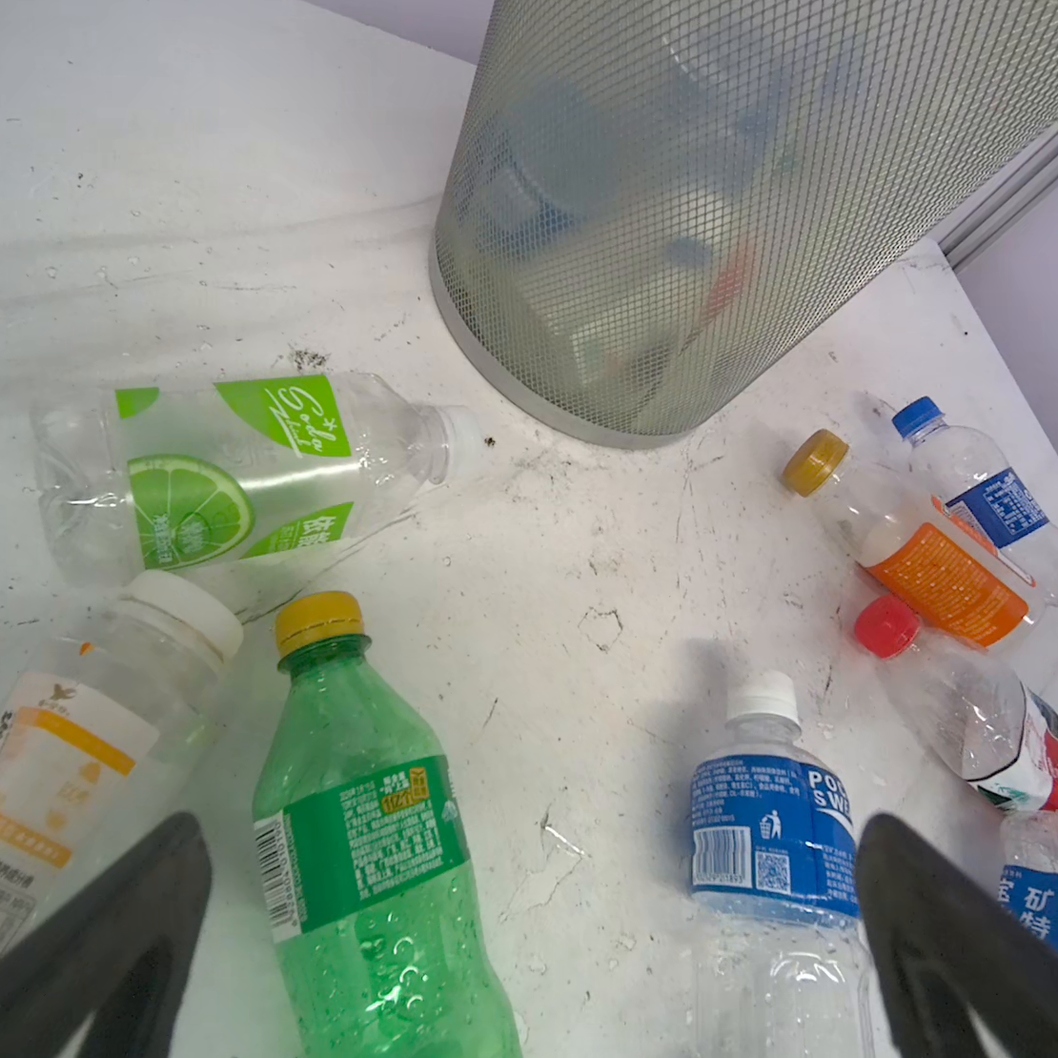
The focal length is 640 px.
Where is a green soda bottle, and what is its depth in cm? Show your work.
Position in the image: (398, 999)
Edges: (262, 871), (459, 820)
Apparent size = √((459 - 262)² + (871 - 820)²) = 203 px
Actual size ≈ 5.8 cm
Distance = focal length · actual size / apparent size = 640 · 5.8 / 203 = 18.3 cm
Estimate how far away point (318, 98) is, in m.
0.42
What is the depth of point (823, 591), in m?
0.40
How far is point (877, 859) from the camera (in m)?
0.09
